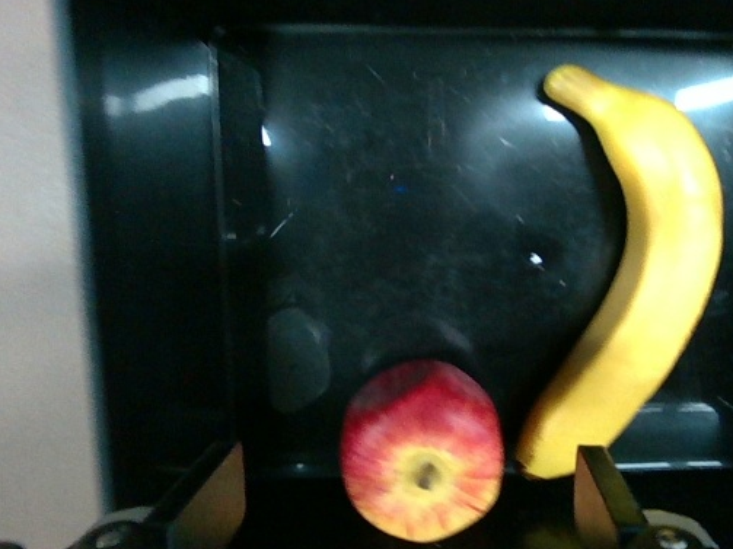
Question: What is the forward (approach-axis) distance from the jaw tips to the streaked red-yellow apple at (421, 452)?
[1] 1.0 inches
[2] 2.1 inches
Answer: 2

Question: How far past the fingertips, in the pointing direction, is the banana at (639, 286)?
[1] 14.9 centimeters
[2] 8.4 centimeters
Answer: 2

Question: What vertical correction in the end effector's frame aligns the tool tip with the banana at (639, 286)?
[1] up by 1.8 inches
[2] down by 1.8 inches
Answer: 1

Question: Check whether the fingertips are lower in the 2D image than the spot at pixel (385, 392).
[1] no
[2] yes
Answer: 2

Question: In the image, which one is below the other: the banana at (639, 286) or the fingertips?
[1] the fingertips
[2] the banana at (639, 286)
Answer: 1

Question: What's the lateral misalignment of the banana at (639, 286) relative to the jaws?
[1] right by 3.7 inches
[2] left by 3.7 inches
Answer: 1

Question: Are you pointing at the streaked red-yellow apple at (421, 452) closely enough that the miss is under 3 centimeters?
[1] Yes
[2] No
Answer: 1

